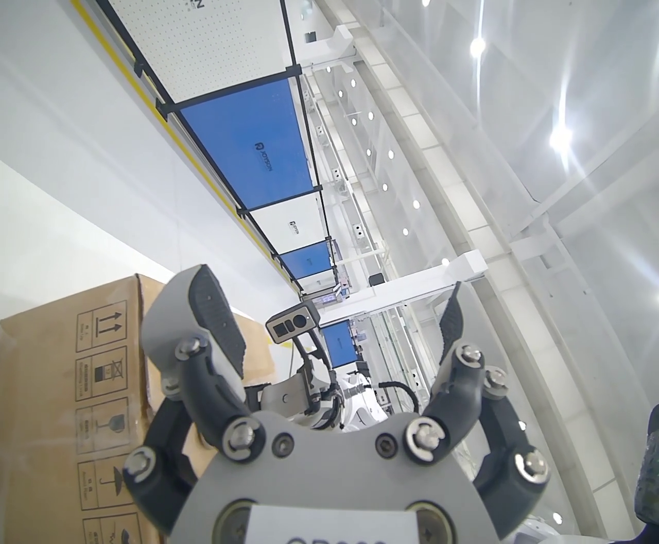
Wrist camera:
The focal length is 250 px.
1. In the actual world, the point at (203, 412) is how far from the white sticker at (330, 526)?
4.2 cm
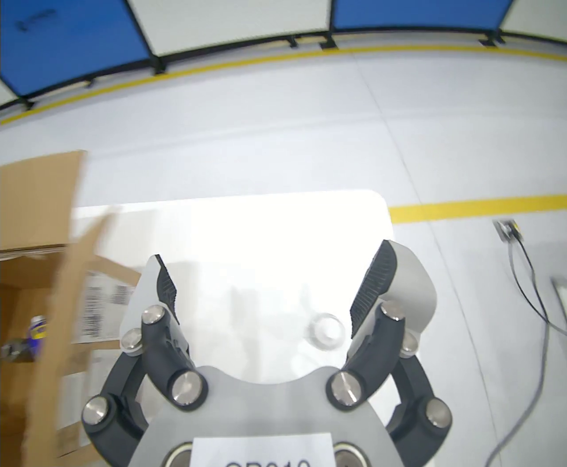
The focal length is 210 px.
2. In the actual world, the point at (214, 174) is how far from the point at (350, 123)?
92.8 cm
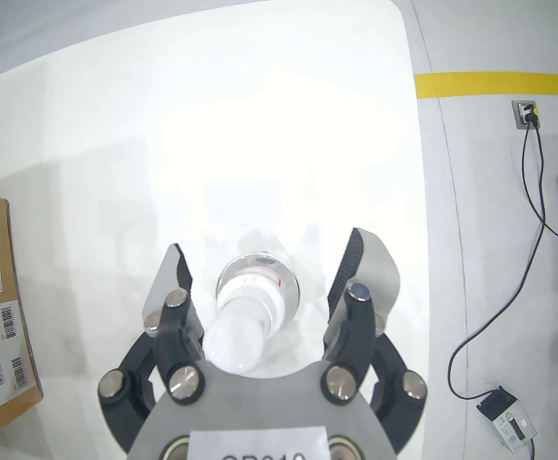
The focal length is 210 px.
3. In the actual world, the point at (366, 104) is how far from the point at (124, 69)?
23.0 cm
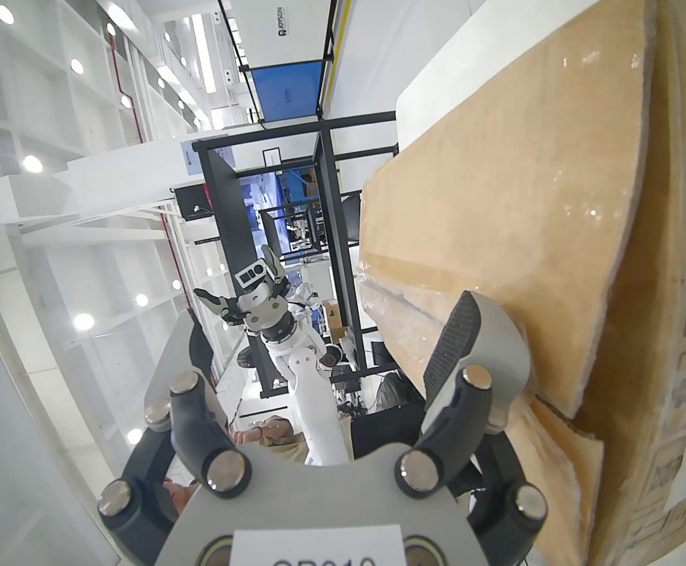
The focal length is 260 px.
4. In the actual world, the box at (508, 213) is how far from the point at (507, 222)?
0.3 cm
